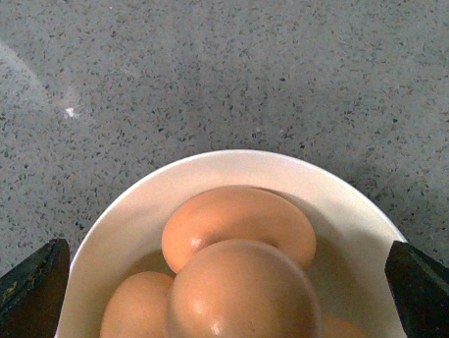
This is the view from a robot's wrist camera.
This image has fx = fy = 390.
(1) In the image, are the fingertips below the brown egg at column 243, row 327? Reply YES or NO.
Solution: NO
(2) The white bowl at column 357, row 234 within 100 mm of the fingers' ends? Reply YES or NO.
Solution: YES
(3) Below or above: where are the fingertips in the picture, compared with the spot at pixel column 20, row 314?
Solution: above
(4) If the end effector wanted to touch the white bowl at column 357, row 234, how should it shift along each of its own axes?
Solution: right 0.051 m, then down 0.020 m, then forward 0.031 m
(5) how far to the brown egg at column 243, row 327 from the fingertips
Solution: 0.019 m
